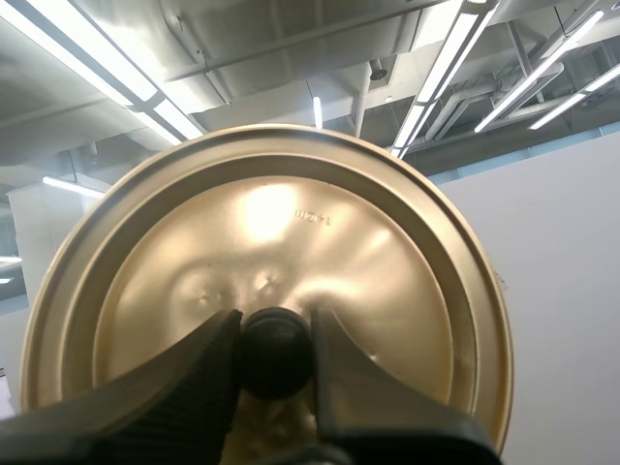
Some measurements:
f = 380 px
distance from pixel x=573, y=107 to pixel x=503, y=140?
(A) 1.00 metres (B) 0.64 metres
(A)
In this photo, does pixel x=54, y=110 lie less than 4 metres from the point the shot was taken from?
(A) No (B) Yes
(B)
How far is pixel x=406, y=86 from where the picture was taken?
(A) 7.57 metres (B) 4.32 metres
(B)
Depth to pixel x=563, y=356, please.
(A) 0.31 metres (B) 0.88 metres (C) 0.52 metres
(C)
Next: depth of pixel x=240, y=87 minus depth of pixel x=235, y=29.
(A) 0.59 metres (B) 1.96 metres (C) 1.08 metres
(A)
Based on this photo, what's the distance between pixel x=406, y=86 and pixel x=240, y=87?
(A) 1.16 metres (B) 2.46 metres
(B)
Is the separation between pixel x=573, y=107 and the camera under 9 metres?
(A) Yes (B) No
(A)
